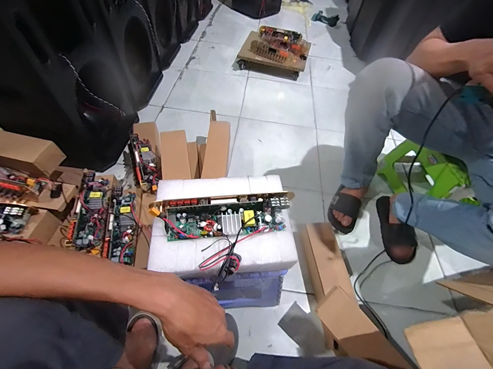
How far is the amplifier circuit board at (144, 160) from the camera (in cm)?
84.7
